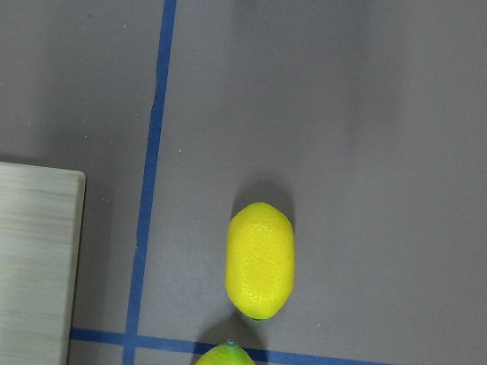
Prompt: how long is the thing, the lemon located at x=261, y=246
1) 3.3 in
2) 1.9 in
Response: 1

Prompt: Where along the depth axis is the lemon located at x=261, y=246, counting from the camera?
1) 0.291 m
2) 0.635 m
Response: 1

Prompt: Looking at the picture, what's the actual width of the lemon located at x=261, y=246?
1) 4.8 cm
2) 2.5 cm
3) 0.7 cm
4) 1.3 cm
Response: 1

